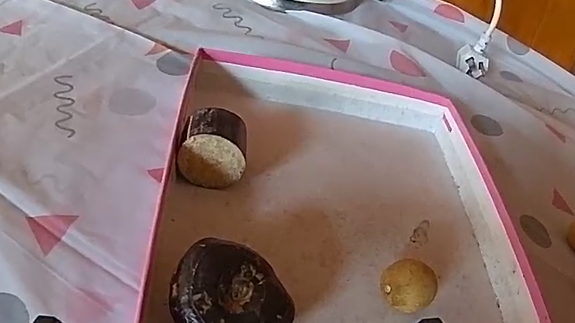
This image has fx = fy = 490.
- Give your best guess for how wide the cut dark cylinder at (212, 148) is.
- About 32 millimeters, judging by the image.
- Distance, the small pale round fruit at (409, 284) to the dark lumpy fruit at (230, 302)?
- ~83 millimeters
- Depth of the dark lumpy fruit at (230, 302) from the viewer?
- 178 millimeters from the camera.
